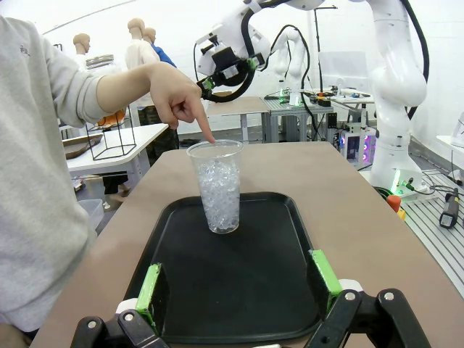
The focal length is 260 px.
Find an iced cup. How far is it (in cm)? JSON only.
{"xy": [214, 159], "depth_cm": 38.4}
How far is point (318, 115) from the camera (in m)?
2.445
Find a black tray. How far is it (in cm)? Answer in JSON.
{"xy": [241, 290], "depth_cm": 33.6}
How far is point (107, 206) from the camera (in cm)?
238.9
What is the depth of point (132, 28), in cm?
187.7
